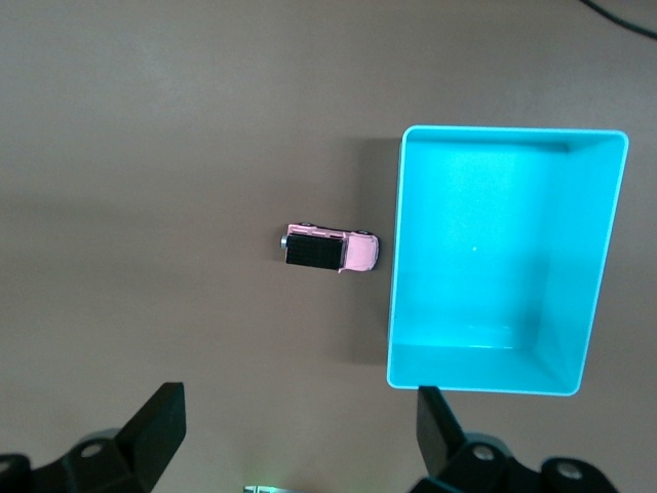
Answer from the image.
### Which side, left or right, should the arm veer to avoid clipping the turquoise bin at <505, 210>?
left

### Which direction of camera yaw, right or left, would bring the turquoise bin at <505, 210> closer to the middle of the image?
right

